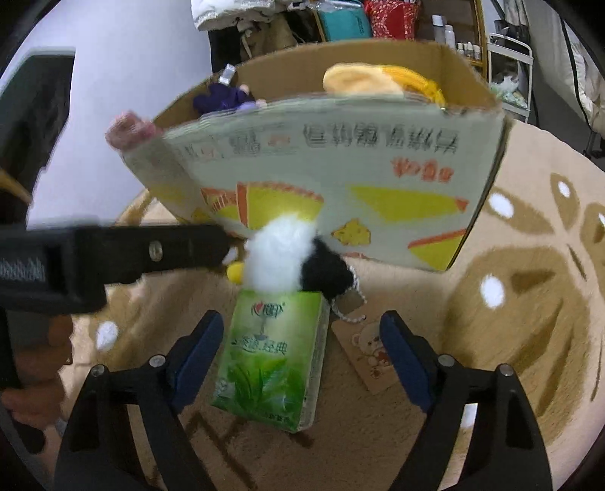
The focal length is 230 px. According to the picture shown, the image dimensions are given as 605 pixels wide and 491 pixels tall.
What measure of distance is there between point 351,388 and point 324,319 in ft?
0.145

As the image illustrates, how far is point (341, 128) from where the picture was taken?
0.240 feet

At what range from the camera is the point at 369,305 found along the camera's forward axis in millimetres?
134

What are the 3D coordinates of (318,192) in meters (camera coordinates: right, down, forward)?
(0.008, -0.028, 0.110)

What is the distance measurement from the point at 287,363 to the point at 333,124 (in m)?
0.104

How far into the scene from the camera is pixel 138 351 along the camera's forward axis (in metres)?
0.157

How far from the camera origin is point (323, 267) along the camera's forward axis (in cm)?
12.7

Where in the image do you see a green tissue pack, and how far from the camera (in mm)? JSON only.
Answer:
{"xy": [268, 358], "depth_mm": 107}

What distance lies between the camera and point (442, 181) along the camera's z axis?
0.251ft

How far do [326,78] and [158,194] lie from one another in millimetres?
165

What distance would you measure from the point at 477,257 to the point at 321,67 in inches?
7.95

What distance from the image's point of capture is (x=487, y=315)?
10.6 cm

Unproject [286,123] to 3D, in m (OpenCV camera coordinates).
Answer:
(-0.006, -0.047, 0.078)

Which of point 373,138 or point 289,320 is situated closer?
point 373,138

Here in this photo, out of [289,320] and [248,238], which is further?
[248,238]

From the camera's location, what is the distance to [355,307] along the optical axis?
135 mm

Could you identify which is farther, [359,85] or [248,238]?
[248,238]

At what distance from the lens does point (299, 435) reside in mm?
103
